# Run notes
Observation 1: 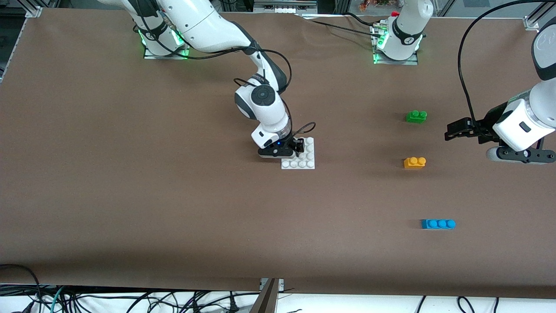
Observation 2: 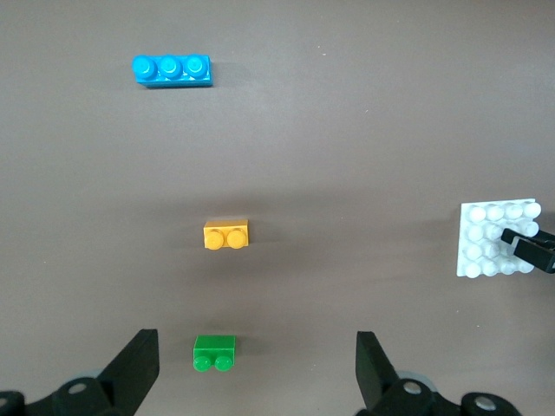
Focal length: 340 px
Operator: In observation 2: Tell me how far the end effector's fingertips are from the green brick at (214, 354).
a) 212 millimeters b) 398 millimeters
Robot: b)
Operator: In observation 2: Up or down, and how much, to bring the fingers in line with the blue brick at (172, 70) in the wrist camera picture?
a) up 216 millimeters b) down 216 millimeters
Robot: a)
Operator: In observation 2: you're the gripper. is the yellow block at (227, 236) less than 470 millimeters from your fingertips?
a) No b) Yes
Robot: b)
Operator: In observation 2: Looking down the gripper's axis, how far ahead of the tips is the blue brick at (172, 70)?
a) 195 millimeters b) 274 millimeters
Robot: b)
